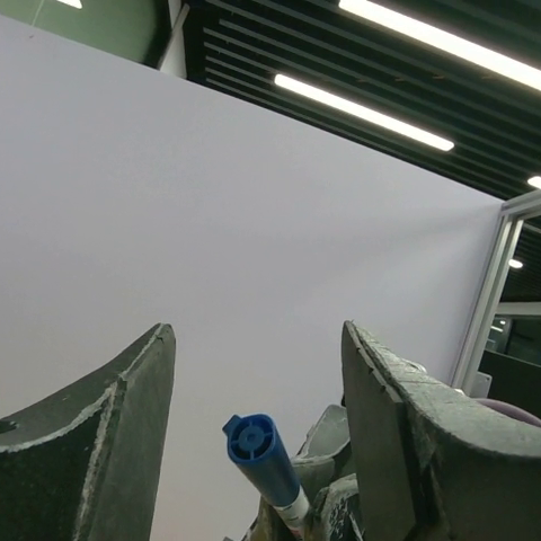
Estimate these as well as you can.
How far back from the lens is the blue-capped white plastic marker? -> The depth is 10.8 cm.
